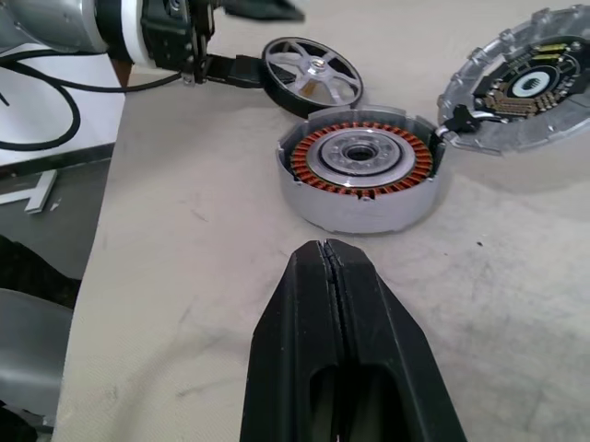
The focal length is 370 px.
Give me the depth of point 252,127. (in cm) 27.1 cm
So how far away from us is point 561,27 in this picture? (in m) 0.158 m
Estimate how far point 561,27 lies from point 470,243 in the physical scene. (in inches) 4.0 in
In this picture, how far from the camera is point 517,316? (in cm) 15.2 cm
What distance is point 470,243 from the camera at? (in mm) 179 mm
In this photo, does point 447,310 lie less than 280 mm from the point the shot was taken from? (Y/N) Y
